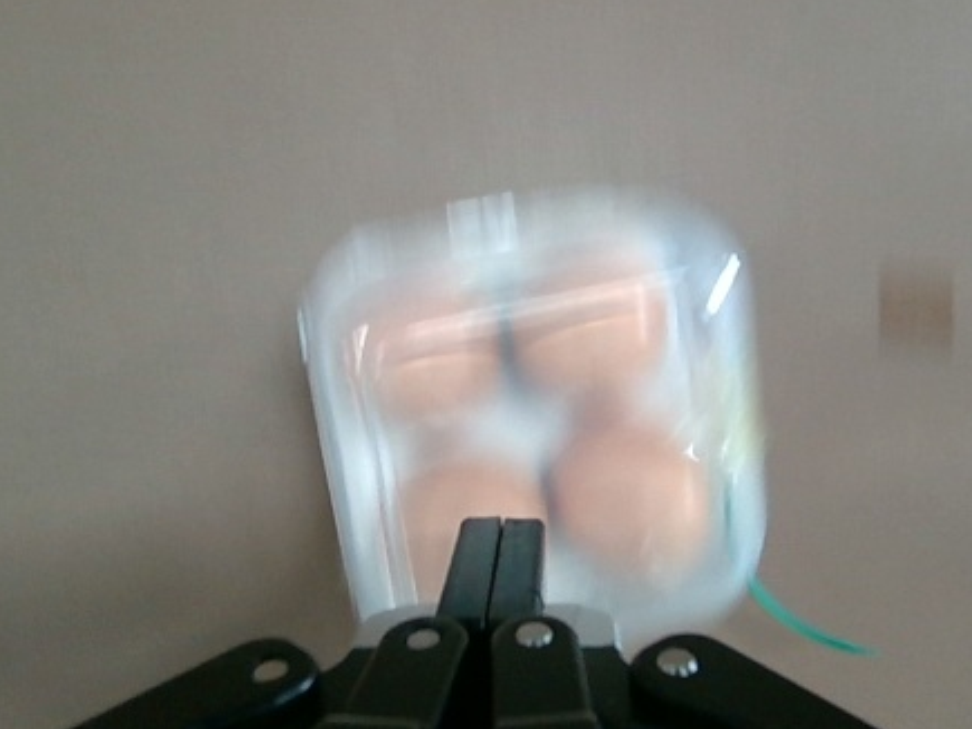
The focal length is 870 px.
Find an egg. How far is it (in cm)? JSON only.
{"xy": [631, 495], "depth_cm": 22.6}
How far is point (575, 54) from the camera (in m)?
0.279
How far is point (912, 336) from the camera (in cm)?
29.6
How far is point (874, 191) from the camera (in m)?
0.299
